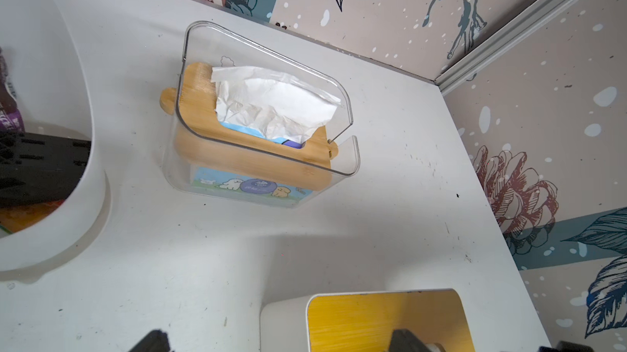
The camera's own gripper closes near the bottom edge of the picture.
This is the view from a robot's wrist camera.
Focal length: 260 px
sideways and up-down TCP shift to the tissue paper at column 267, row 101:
0.5 in to the left / 2.0 in up.
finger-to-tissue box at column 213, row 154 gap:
6.3 in.
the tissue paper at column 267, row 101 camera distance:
9.5 in.
